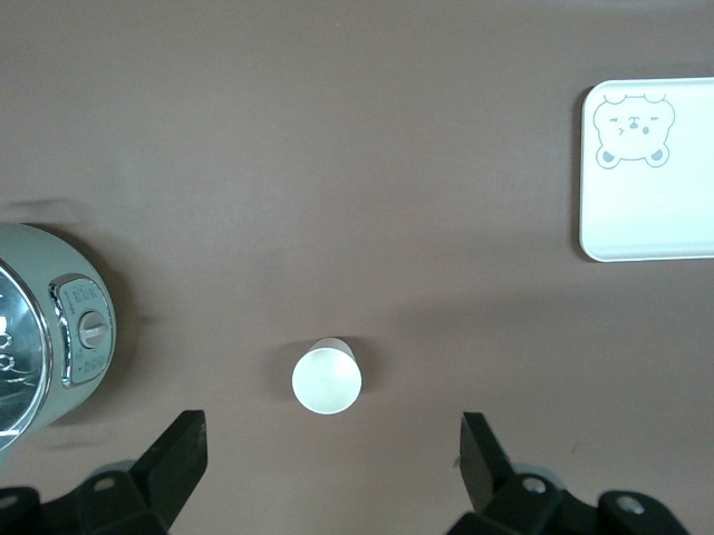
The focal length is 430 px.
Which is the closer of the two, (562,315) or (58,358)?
(58,358)

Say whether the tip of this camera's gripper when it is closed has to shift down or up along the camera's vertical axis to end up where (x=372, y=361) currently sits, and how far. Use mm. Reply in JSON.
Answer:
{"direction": "down", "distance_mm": 54}

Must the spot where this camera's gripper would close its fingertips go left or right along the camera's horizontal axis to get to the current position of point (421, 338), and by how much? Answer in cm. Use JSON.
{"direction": "right", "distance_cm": 8.9}

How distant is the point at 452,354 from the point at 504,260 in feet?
0.460

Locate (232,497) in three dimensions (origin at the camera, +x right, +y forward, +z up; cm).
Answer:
(-17.4, 58.2, -30.6)

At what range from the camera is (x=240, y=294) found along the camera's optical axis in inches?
21.73

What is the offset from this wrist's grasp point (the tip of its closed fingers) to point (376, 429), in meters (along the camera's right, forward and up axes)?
(0.032, 0.411, -0.147)

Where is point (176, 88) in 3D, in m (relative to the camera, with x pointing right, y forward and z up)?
(-0.223, 0.522, 0.224)

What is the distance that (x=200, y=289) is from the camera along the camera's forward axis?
55.0 centimetres

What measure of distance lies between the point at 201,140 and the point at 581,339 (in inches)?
21.62

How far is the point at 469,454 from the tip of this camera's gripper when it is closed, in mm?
52

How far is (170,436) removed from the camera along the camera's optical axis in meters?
0.130

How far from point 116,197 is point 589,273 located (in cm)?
60.8

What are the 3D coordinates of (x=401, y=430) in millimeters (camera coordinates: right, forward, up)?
(54, 576, -212)

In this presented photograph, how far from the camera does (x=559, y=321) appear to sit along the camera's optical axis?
564 millimetres

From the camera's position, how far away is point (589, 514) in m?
0.100

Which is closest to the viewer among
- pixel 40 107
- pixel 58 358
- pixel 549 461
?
pixel 58 358

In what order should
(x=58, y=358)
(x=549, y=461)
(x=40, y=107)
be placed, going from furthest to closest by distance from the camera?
1. (x=549, y=461)
2. (x=40, y=107)
3. (x=58, y=358)

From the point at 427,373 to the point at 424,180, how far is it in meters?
0.251

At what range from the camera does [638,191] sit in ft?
1.787

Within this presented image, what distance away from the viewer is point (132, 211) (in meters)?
0.537

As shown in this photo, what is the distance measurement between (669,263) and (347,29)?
1.661 feet

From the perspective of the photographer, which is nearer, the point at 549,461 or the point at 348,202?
the point at 348,202

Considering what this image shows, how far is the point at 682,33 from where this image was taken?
0.527m

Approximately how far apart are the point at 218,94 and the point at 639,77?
0.520m

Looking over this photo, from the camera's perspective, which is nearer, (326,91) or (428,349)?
(326,91)

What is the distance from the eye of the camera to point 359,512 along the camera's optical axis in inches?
23.15
